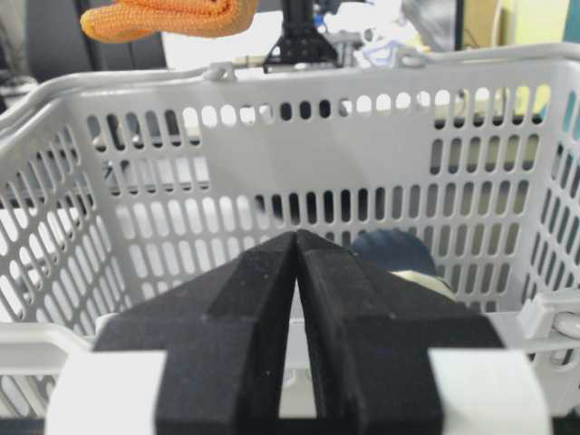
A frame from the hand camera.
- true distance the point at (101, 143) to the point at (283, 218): 13.9 cm.
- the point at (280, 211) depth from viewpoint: 42.9 cm.
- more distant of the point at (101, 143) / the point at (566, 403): The point at (101, 143).
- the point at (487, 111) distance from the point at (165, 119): 21.6 cm.
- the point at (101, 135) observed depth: 40.2 cm.
